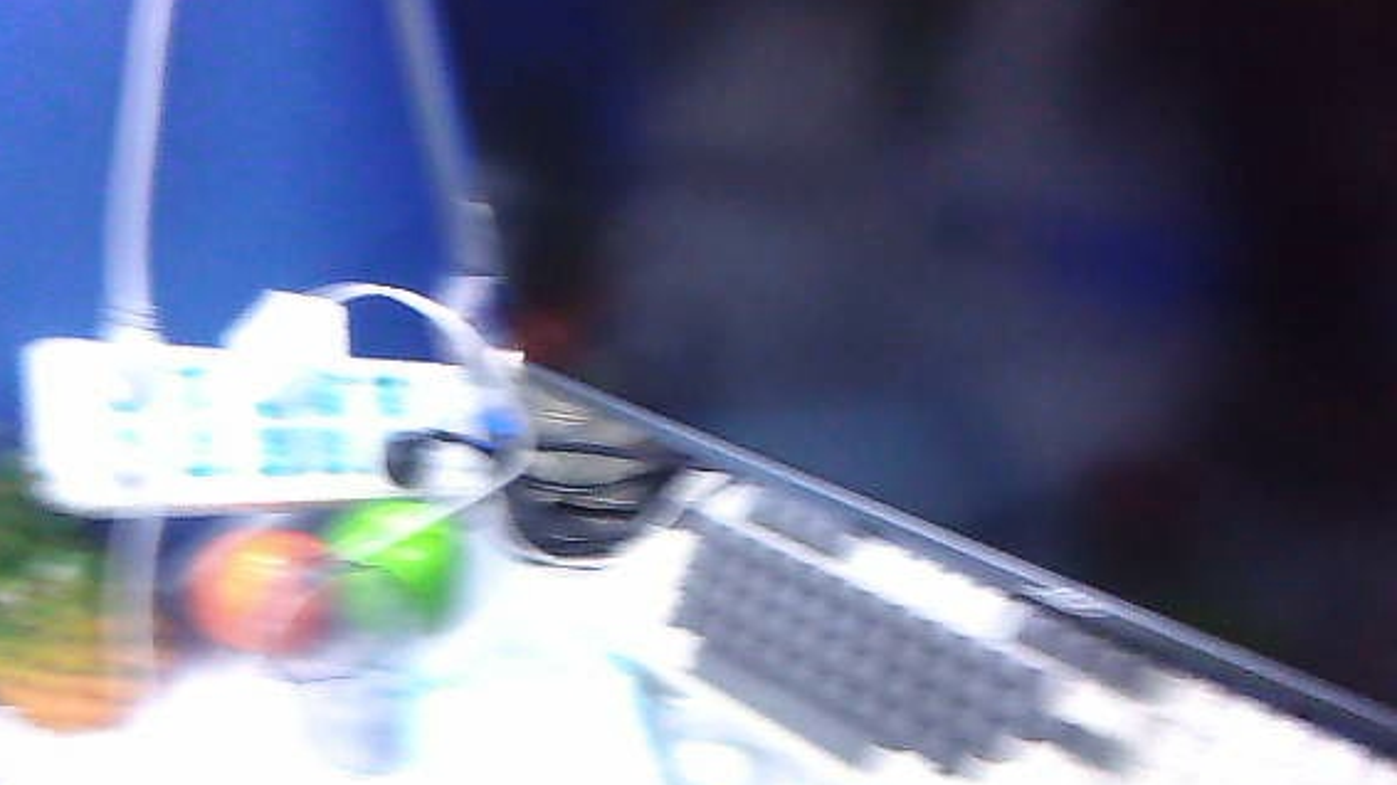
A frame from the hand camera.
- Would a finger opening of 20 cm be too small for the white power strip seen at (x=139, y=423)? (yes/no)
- No.
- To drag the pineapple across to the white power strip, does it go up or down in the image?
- Up.
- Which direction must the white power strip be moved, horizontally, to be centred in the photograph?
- Right.
